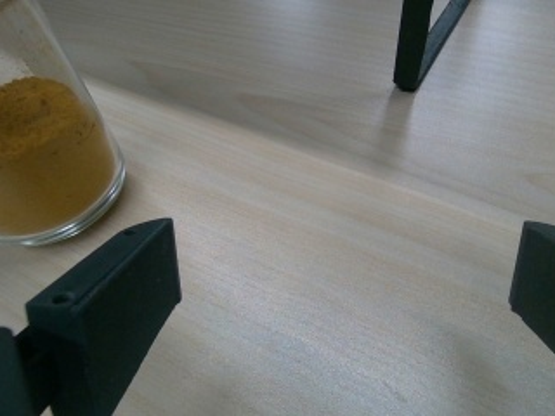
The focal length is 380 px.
| camera depth of the point at (207,103) | 218 millimeters |
| camera depth of the point at (42,80) | 122 millimeters |
| camera depth of the point at (422,196) | 153 millimeters |
| camera depth of the spice jar seen at (19,148) | 124 millimeters |
| camera depth of the point at (479,103) | 188 millimeters |
| camera depth of the point at (351,215) | 152 millimeters |
| camera-to-point at (300,377) distance | 115 millimeters |
